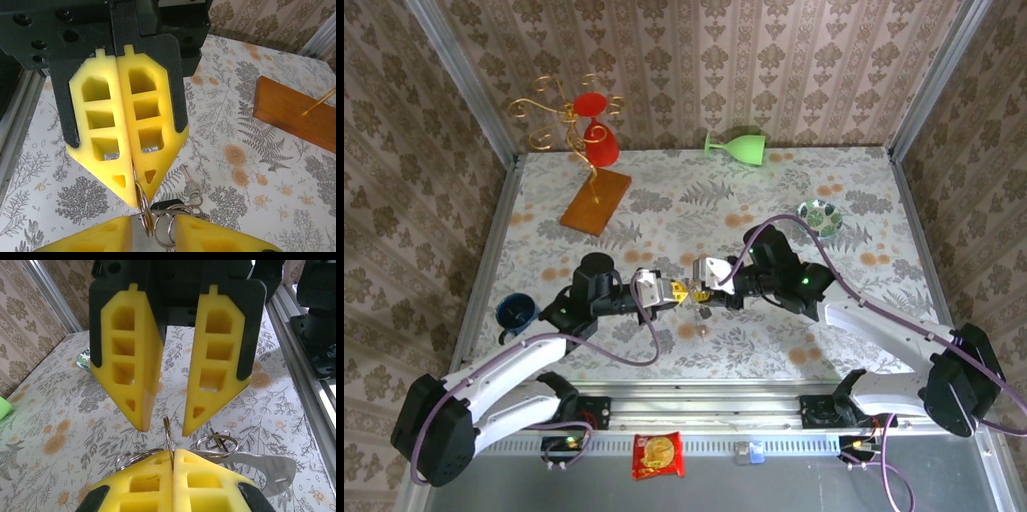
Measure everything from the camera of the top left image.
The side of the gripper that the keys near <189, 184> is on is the right.
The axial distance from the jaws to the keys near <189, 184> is 8.0 inches.
